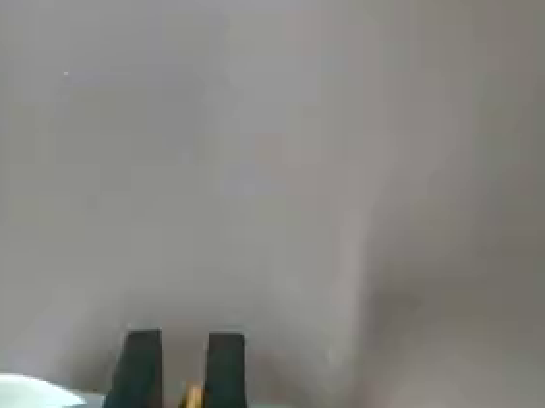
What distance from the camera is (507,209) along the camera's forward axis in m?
0.193

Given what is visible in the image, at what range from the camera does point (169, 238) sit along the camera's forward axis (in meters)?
0.230

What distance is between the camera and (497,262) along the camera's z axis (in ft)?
0.633

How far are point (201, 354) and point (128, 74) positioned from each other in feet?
0.302

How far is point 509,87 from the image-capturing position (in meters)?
0.195

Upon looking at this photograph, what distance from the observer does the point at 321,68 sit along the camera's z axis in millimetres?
216

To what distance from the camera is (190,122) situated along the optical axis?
0.760 ft

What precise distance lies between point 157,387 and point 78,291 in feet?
0.337

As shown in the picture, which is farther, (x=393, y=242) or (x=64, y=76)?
(x=64, y=76)

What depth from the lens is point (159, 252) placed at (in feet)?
0.760

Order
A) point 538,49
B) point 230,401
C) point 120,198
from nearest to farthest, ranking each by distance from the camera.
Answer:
1. point 230,401
2. point 538,49
3. point 120,198

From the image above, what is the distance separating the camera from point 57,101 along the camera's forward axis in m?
0.253

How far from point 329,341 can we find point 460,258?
4.2 cm

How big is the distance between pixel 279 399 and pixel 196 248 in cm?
4.9

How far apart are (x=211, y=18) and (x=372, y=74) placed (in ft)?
0.186

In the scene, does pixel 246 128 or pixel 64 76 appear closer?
pixel 246 128

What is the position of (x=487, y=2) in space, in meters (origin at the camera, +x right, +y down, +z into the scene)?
(0.058, -0.054, 0.199)

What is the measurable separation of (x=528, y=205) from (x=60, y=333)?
0.147 metres

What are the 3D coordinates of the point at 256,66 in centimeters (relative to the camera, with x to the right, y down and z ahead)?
(-0.5, -4.2, 22.4)

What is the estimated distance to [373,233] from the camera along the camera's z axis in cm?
20.6

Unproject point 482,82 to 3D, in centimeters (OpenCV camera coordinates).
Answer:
(5.5, -3.2, 19.8)

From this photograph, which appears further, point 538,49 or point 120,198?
point 120,198

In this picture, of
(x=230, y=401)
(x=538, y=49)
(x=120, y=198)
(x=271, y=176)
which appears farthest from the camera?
(x=120, y=198)
